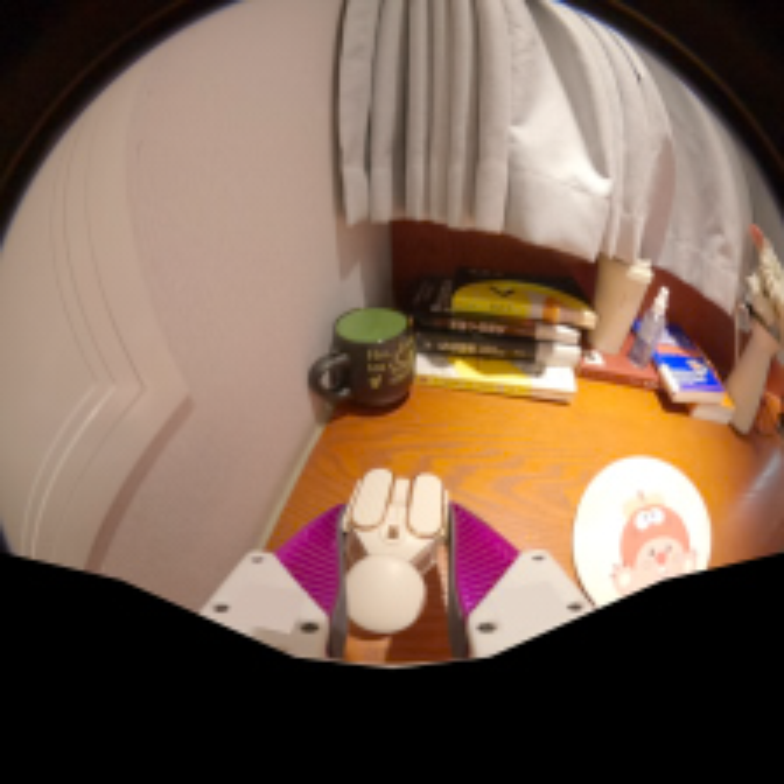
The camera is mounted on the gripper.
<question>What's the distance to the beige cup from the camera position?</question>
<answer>about 0.314 m</answer>
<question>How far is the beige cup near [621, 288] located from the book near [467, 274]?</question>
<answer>about 0.243 m</answer>
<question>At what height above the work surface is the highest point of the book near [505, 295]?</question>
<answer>about 0.095 m</answer>
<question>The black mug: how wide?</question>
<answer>about 0.092 m</answer>
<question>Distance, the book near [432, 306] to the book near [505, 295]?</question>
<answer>about 0.103 m</answer>
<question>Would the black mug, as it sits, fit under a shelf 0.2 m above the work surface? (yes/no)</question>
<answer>yes</answer>
